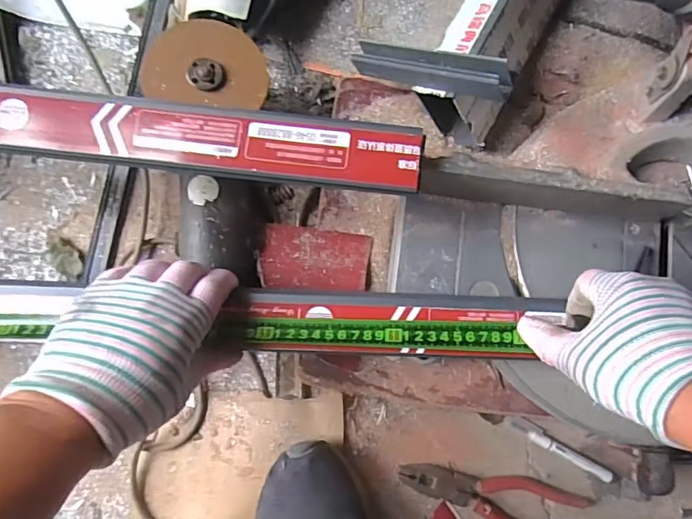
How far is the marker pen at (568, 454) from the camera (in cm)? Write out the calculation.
Opposite edges: (508, 417), (613, 482)
Actual size parallel to the image plane ≈ 12.9 cm
Size in the image = √((613 − 508)² + (482 − 417)²) = 123 px
Focal length ≈ 490 px
Depth = focal length × actual size / size in the image = 490 × 12.9 / 123 = 51.4 cm
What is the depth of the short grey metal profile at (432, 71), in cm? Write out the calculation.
Opposite edges: (351, 59), (513, 81)
Actual size parallel to the image plane ≈ 14.2 cm
Size in the image = √((513 − 351)² + (81 − 59)²) = 163 px
Depth = focal length × actual size / size in the image = 490 × 14.2 / 163 = 42.7 cm
